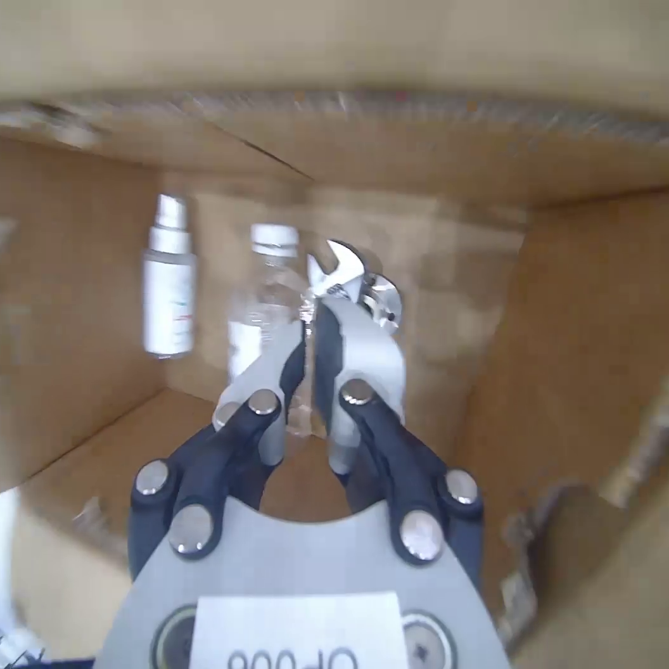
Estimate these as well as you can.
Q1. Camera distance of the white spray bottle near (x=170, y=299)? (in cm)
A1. 25.5 cm.

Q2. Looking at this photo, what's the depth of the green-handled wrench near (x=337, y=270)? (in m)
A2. 0.216 m.

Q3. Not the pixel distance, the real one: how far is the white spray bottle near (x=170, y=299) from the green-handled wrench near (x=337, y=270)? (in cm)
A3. 14.4 cm.

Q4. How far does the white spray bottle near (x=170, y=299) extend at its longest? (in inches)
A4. 5.5 in.

